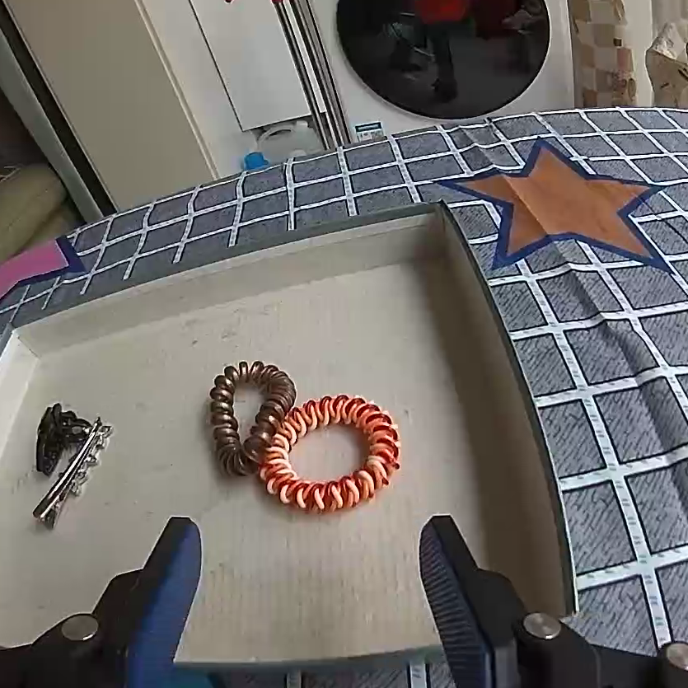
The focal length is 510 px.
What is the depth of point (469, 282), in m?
0.224
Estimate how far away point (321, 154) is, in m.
0.398
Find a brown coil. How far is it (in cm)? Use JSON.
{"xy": [236, 458], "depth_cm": 21.4}
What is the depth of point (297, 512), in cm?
20.0
